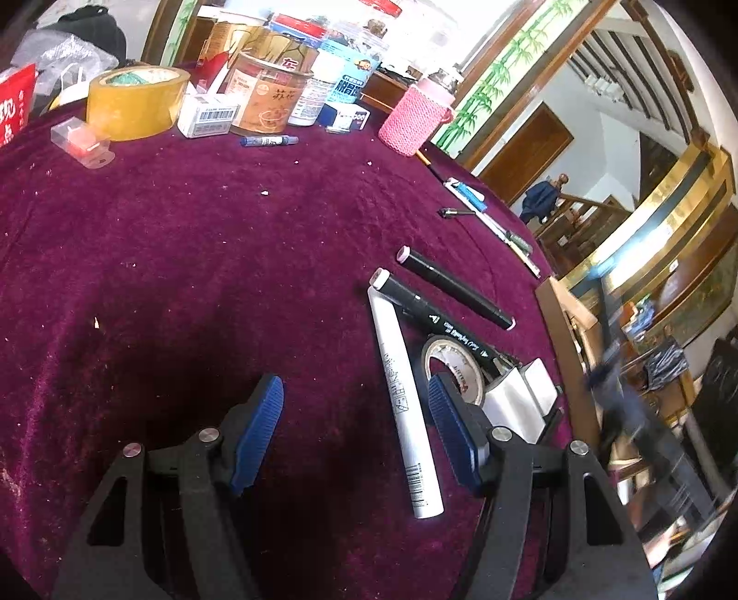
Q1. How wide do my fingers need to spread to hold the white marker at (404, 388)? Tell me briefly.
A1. Approximately 1.5 cm.

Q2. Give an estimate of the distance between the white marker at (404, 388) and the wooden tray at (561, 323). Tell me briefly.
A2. About 31.8 cm apart.

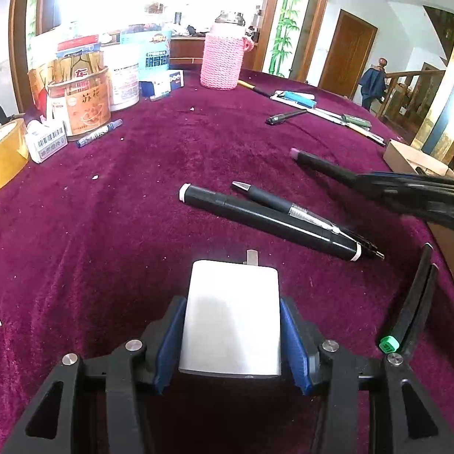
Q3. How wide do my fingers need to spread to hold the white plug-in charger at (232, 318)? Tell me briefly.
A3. Approximately 4.4 cm.

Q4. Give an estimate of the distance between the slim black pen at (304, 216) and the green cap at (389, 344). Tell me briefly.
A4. About 11.6 cm apart.

